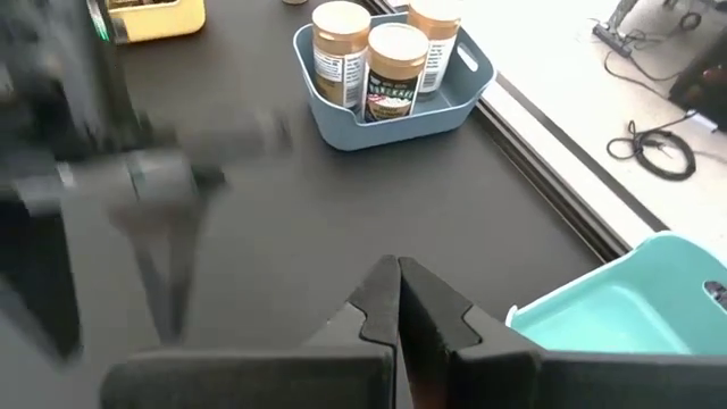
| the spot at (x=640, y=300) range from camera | 341 mm |
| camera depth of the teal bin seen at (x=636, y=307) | 340 mm |
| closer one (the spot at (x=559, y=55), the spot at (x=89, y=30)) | The spot at (x=89, y=30) |
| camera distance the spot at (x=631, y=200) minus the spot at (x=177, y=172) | 1419 mm |
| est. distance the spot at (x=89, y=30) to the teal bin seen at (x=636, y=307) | 441 mm |
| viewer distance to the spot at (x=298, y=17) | 558 mm |
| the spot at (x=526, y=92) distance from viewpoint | 1909 mm |
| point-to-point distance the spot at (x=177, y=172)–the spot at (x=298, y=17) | 496 mm |
